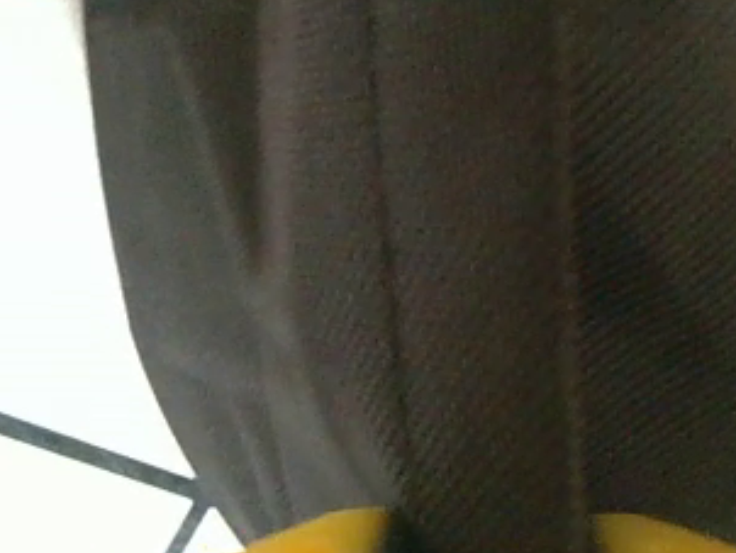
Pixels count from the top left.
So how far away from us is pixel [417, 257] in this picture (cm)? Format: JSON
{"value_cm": 8.2}
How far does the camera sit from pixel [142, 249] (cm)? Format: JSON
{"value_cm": 15.4}
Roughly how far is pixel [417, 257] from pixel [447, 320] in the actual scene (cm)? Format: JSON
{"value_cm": 0.6}
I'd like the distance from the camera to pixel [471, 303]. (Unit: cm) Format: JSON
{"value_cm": 8.1}
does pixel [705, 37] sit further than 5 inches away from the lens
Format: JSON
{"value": false}
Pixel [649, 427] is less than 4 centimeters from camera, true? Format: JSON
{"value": false}
